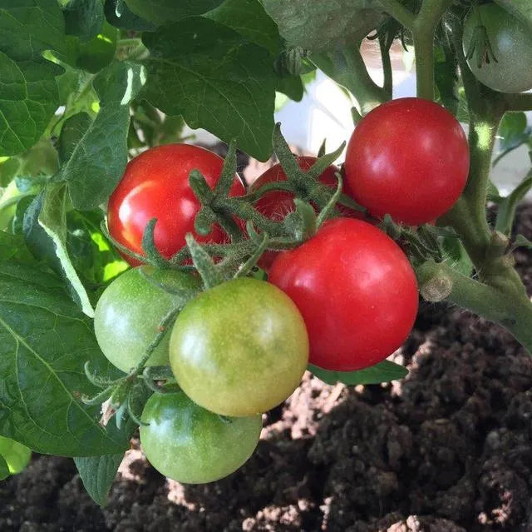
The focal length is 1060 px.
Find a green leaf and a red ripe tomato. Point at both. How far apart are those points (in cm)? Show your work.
Green leaf: pixel (104, 138), depth ~ 30.6 cm
Red ripe tomato: pixel (350, 293), depth ~ 25.0 cm
Offset in the image plane ~ 7.9 cm
Depth offset = 30.6 - 25.0 = 5.6 cm
Straight-line distance = sqrt(offset in the image plane**2 + depth offset**2) = sqrt(7.9**2 + 5.6**2) = 9.7 cm
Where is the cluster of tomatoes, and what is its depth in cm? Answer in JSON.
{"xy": [298, 295], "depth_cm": 25.1}
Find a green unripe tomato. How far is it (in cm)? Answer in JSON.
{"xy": [239, 348], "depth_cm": 22.5}
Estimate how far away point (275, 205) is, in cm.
29.5
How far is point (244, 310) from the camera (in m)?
0.23
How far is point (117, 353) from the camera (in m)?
0.26
